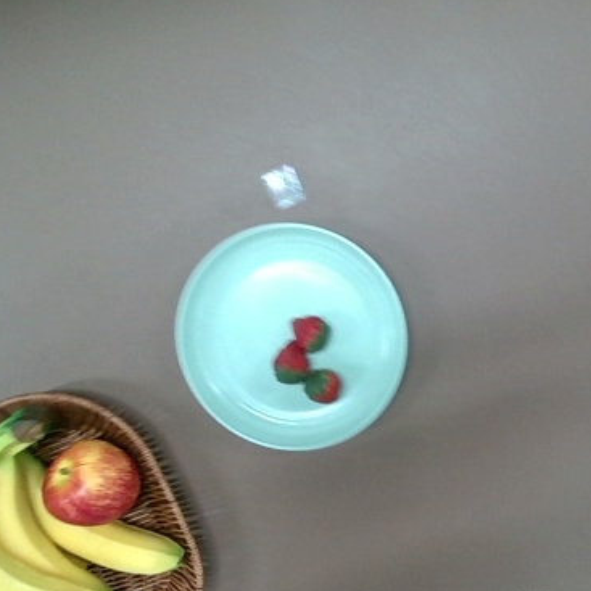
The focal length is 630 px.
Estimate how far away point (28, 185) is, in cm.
54.0
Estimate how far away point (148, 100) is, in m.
0.523
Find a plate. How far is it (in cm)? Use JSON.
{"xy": [240, 298], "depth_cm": 55.0}
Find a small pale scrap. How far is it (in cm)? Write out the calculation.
Position in the image: (284, 185)
Edge pixels: (275, 169), (293, 205)
Apparent span = √((293 − 275)² + (205 − 169)²) = 40 px
Real span ≈ 3.4 cm
Depth = focal length × real span ÷ apparent span = 630 × 3.4 ÷ 40 = 53.5 cm
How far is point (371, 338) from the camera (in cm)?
55.2
